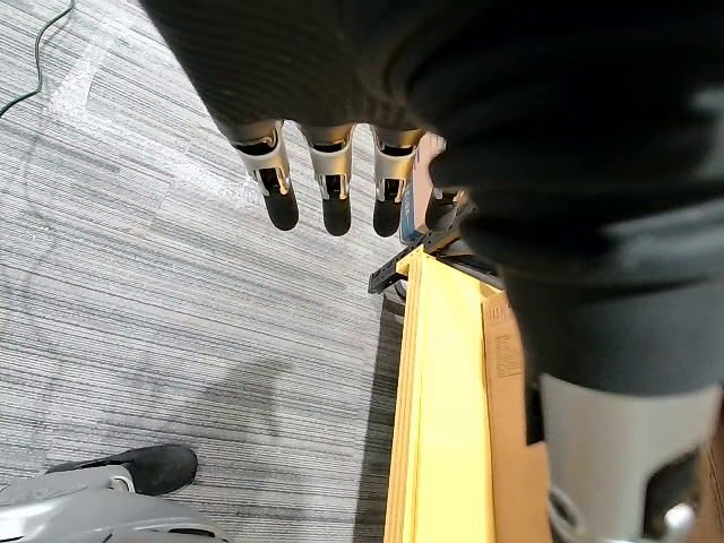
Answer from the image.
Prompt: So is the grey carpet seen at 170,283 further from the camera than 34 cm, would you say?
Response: yes

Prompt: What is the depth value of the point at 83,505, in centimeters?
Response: 19.7 cm

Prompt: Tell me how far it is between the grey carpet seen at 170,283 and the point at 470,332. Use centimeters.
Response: 53.6 cm

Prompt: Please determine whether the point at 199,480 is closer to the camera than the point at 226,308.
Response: yes

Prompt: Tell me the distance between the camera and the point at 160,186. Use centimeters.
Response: 64.9 cm

